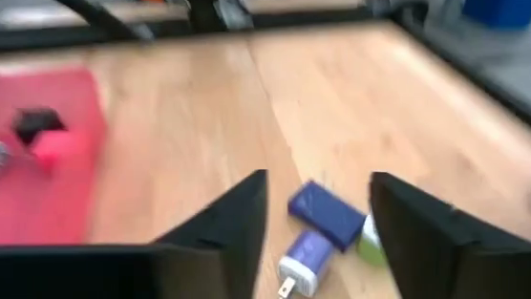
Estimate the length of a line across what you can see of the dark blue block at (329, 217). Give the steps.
Actual span ≈ 6.1 cm
Edges: (295, 194), (357, 236)
Apparent span = √((357 − 295)² + (236 − 194)²) = 75 px
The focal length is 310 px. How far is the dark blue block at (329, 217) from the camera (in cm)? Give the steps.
Depth = focal length × actual span / apparent span = 310 × 6.1 / 75 = 25.2 cm
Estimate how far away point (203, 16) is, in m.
0.53
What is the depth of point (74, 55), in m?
0.47
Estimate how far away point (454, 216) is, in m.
0.07
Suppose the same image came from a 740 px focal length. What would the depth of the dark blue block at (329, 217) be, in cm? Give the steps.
Depth = focal length × actual span / apparent span = 740 × 6.1 / 75 = 60.2 cm
